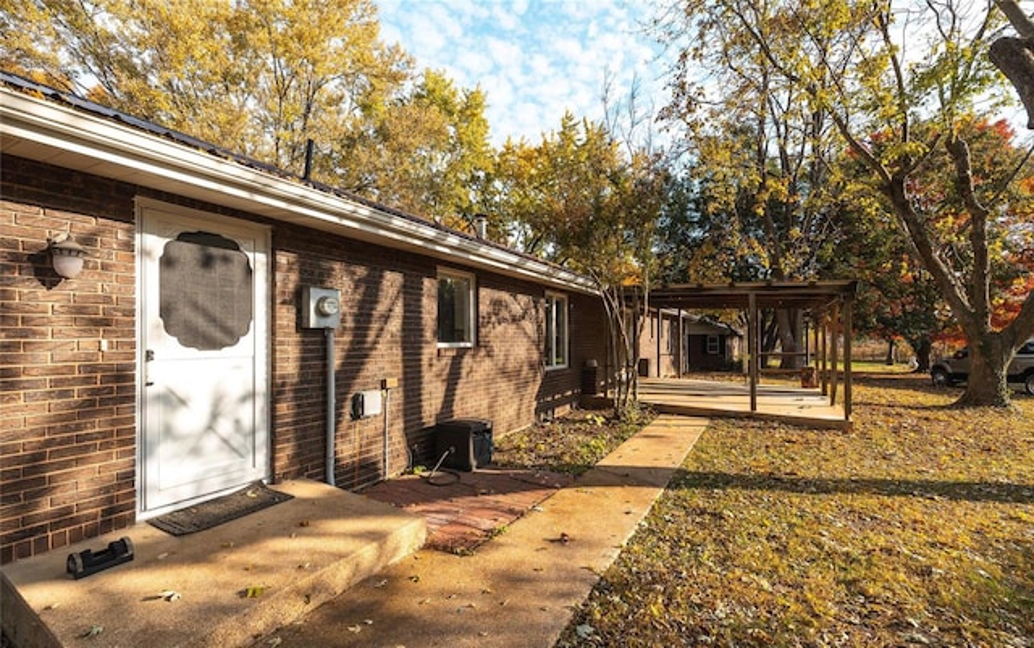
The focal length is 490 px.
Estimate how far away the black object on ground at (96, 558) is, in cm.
291.0
